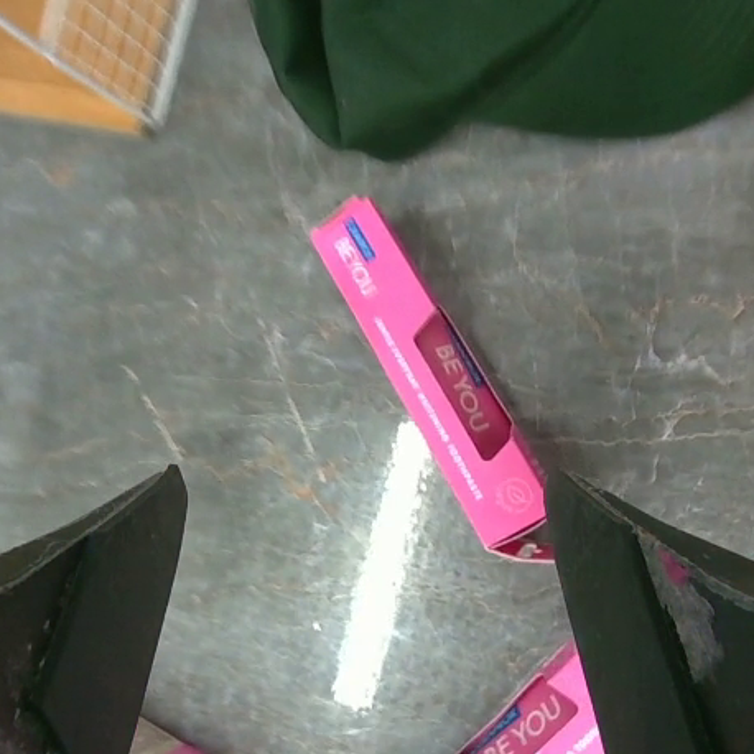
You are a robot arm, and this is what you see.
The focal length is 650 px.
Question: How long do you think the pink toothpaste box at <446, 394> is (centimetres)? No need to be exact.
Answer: 18cm

